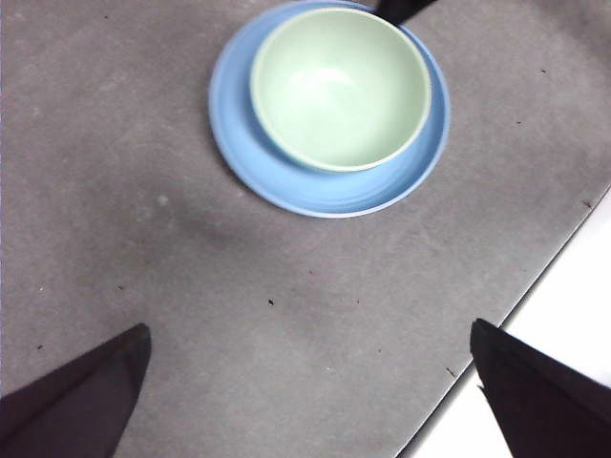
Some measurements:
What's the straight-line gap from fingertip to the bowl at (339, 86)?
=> 353 mm
